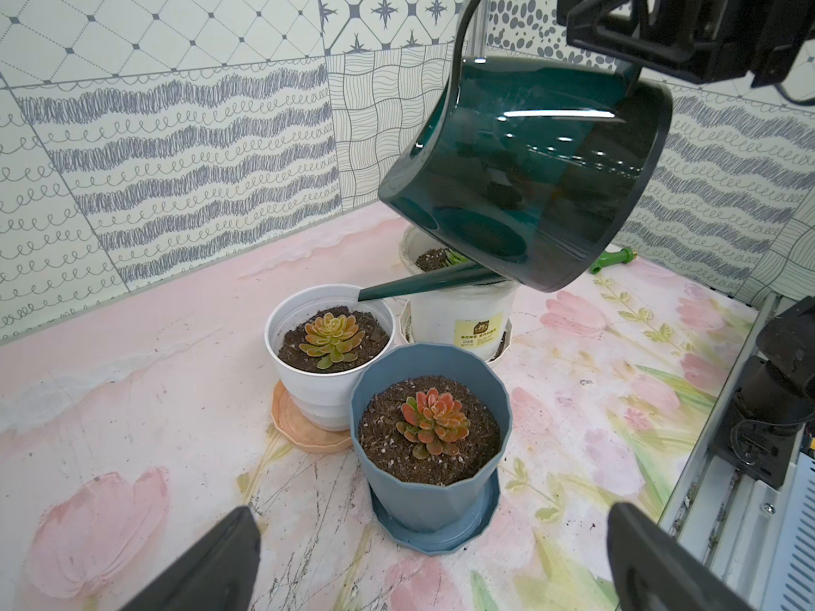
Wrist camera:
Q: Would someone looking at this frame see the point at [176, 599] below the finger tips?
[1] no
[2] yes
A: [2] yes
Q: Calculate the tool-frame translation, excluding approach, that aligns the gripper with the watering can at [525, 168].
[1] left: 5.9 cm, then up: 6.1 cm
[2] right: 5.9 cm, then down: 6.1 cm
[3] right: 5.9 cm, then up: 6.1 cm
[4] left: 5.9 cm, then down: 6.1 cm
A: [3] right: 5.9 cm, then up: 6.1 cm
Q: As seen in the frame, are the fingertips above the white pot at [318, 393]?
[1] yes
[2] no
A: [2] no
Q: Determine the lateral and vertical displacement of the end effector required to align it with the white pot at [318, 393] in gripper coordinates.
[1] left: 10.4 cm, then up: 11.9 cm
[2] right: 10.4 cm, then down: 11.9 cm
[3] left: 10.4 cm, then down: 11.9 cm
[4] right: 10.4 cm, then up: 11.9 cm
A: [3] left: 10.4 cm, then down: 11.9 cm
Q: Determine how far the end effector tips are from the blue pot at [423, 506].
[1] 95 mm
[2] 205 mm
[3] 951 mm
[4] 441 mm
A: [2] 205 mm
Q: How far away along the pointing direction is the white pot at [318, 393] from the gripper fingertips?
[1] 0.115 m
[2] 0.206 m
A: [2] 0.206 m
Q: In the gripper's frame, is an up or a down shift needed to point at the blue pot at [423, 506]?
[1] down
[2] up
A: [1] down
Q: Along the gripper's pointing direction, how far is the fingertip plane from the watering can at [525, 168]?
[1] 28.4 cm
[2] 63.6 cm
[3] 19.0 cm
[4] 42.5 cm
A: [3] 19.0 cm
